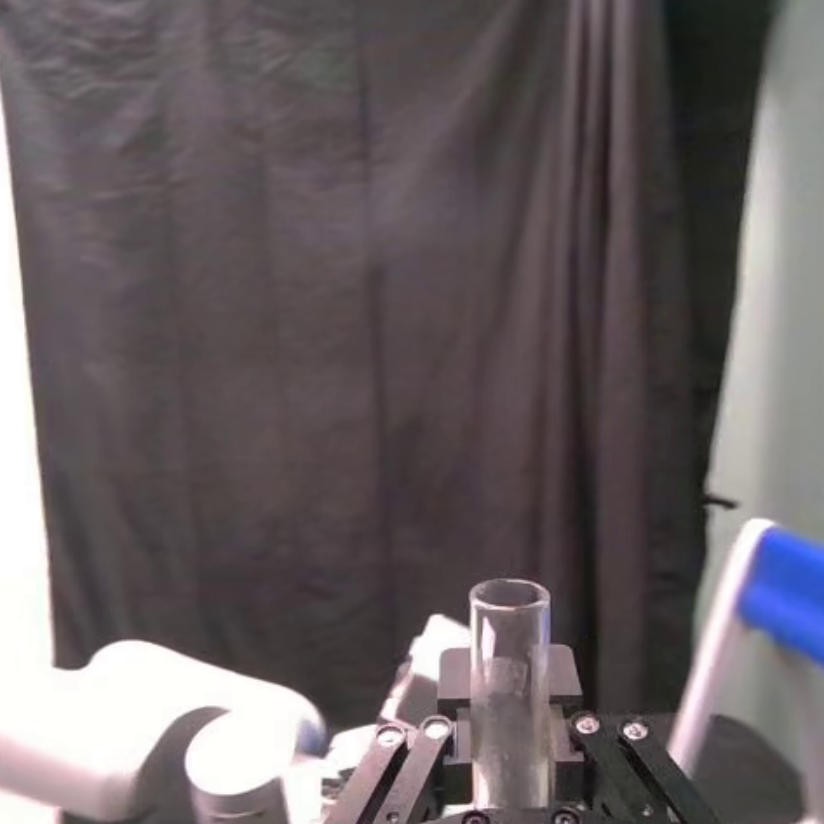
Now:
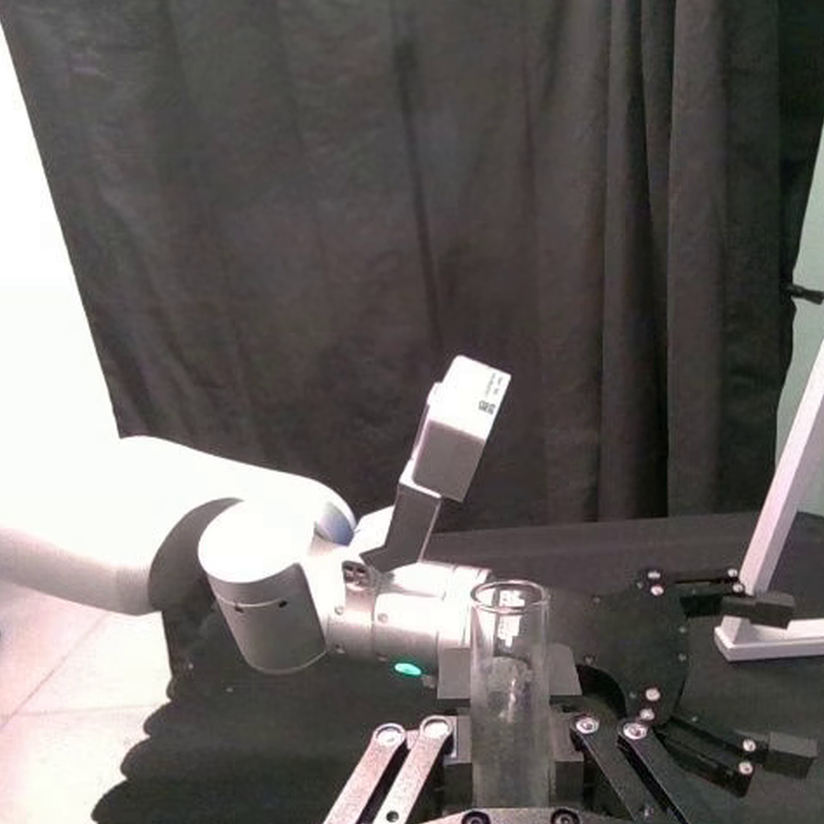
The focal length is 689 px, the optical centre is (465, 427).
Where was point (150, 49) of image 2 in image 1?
[149, 247]
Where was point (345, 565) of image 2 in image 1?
[325, 781]
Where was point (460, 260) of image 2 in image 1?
[413, 450]
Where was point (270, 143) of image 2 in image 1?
[248, 335]
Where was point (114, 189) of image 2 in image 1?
[93, 361]
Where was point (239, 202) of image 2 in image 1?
[212, 383]
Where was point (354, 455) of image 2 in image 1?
[295, 629]
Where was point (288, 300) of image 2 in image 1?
[247, 475]
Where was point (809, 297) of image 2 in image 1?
[720, 503]
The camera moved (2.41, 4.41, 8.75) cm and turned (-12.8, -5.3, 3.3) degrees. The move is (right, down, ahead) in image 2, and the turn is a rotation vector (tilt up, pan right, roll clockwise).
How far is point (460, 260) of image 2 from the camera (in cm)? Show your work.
Same point in image 1: (413, 450)
Lens distortion: small
Without the rotation = (413, 450) rotated by (12.8, 5.3, -3.3) degrees = (474, 296)
Parallax in y = 296 - 260 = 36 px
Pixels from centre = 296 - 427 = -131 px
Depth = (focal length * move down - pixels from centre * move ahead) / parallax = (689 * 4.41 - (-131) * 8.75) / 36 = (3038.49 - (-1146.25)) / 36 = 4184.74 / 36 = 116.2 cm
